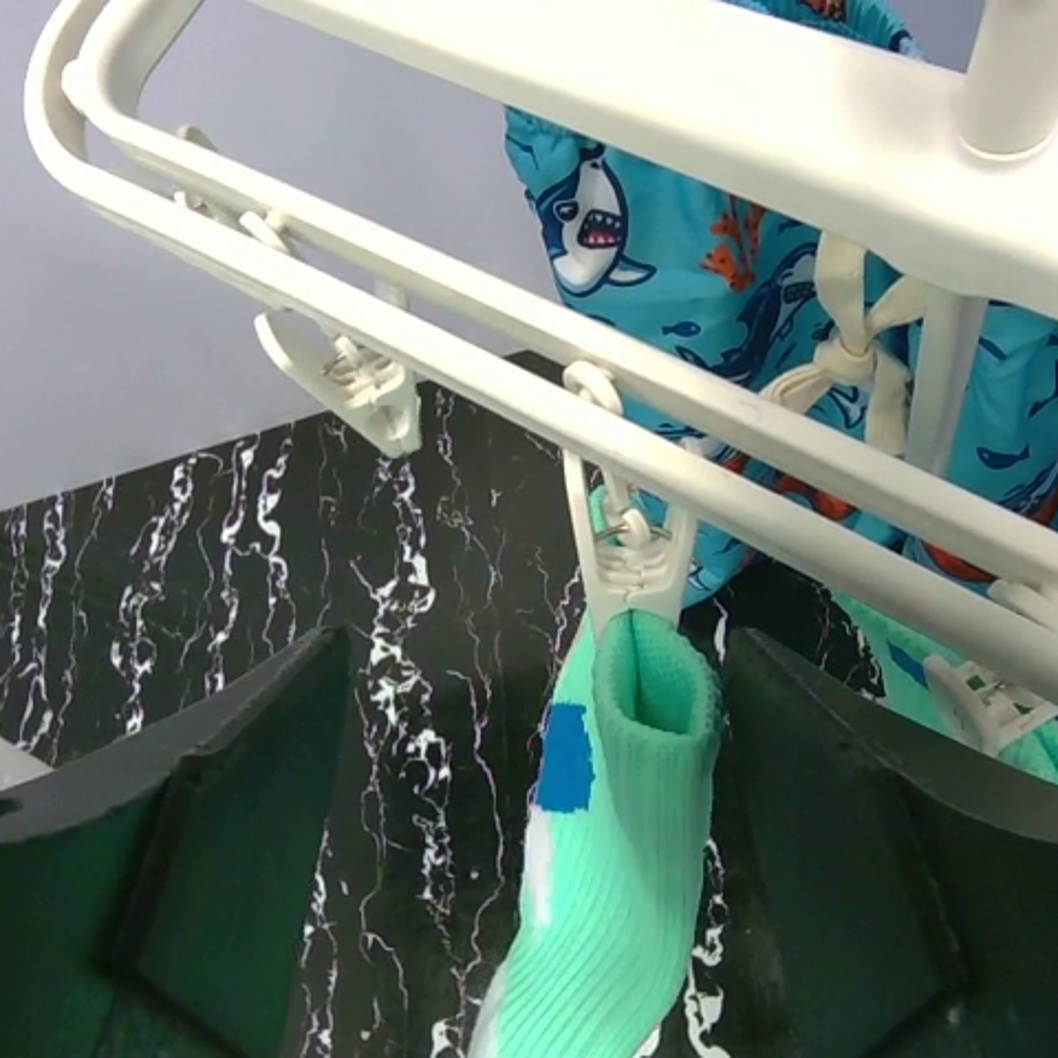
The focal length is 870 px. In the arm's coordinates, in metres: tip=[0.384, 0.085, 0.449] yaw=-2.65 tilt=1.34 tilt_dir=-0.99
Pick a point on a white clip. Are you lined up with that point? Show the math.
White clip: at (635, 563)
Where the gripper would land, going straight down: (809, 863)
Gap right in the picture ≈ 0.022 m, after correcting for the viewing angle (in raw pixels, the point is left of the landing spot)
Gap up in the picture ≈ 0.007 m
Picture right, in the arm's axes = (cos(yaw), sin(yaw)) = (cos(-2.65), sin(-2.65)) = (-0.882, -0.472)
Picture up, in the arm's axes = (-sin(yaw), cos(yaw)) = (0.472, -0.882)
Move = gap right × picture right + gap up × picture up = 0.022 × (-0.882, -0.472) + 0.007 × (0.472, -0.882) = (-0.016, -0.017) m
Target = tip + move = (0.384, 0.085) + (-0.016, -0.017) = (0.368, 0.068) m
Length of the move = √((-0.016)² + (-0.017)²) = 0.023 m
Lined up (within 0.02 m)? 0.023 ≥ 0.02, so no
